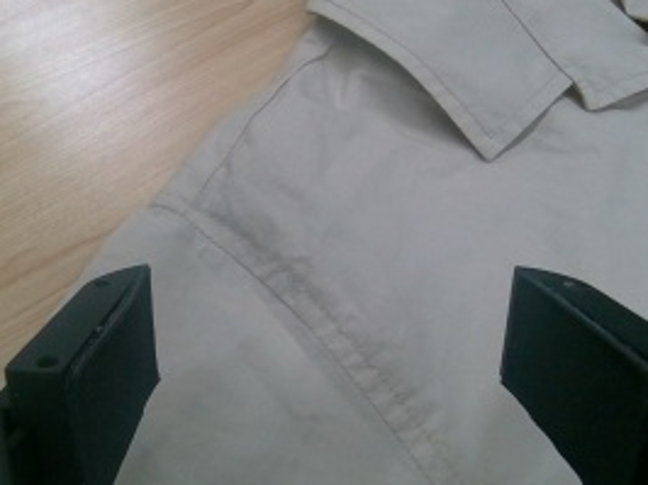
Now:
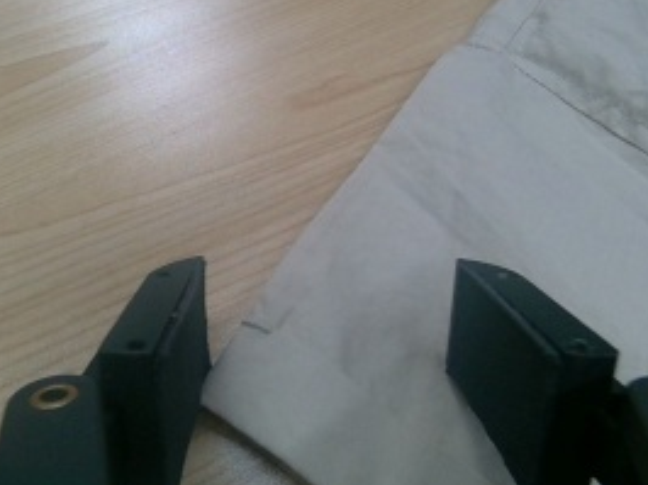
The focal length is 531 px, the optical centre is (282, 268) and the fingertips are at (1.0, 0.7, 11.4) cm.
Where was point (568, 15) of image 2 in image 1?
[249, 168]
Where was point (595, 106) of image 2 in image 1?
[266, 271]
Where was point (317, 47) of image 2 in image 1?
[12, 214]
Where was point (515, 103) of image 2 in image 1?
[188, 276]
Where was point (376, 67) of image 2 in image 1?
[66, 235]
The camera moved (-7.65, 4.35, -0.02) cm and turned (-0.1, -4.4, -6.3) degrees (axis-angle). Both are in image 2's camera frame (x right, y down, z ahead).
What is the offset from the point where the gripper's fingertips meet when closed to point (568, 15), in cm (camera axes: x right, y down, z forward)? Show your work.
In image 1: (249, 168)
Lens distortion: small
With the camera's turn undone = (249, 168) rotated by (0.1, 4.4, 6.3) degrees = (301, 166)
Disparity in x = 301 - 568 = -267 px
Pixels from centre = 301 - 282 = 19 px
Depth = (focal length * move right - pixels from centre * move ahead) / disparity = (531 * (-7.65) - 19 * (-0.02)) / (-267) = (-4062.15 - (-0.38)) / (-267) = -4061.77 / (-267) = 15.2 cm
Right of the camera = (x - centre x) * depth / focal length = (568 - 282) * 15.2 / 531 = 8.2 cm
Down from the camera = (y - centre y) * depth / focal length = (15 - 268) * 15.2 / 531 = -7.2 cm
From the fingertips = (right, down, depth) - fingertips = (8.2, -7.2, 15.2) - (1.0, 0.7, 11.4) = (7.2, -7.9, 3.8) cm
Between the fingers? no
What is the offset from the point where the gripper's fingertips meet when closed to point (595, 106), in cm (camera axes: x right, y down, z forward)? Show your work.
In image 1: (266, 271)
Lens distortion: small
With the camera's turn undone = (266, 271) rotated by (0.1, 4.4, 6.3) degrees = (307, 271)
Disparity in x = 307 - 595 = -288 px
Pixels from centre = 307 - 282 = 25 px
Depth = (focal length * move right - pixels from centre * move ahead) / disparity = (531 * (-7.65) - 25 * (-0.02)) / (-288) = (-4062.15 - (-0.5)) / (-288) = -4061.65 / (-288) = 14.1 cm
Right of the camera = (x - centre x) * depth / focal length = (595 - 282) * 14.1 / 531 = 8.3 cm
Down from the camera = (y - centre y) * depth / focal length = (106 - 268) * 14.1 / 531 = -4.3 cm
From the fingertips = (right, down, depth) - fingertips = (8.3, -4.3, 14.1) - (1.0, 0.7, 11.4) = (7.3, -5.0, 2.7) cm
Between the fingers? no
